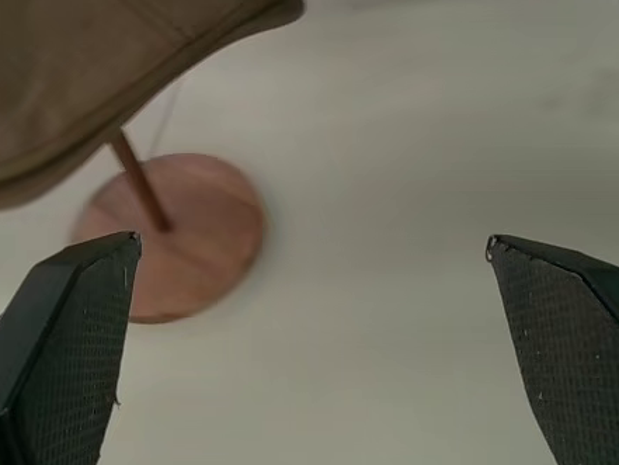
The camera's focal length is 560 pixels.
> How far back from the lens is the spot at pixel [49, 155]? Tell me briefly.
Close to 0.179 meters.
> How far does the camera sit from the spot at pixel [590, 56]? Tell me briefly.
About 0.461 meters.
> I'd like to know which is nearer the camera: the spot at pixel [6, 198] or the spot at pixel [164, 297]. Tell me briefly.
The nearer one is the spot at pixel [6, 198].
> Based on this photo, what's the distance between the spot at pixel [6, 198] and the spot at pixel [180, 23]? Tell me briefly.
Roughly 0.087 meters in a straight line.
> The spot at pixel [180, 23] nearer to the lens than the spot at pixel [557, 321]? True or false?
false
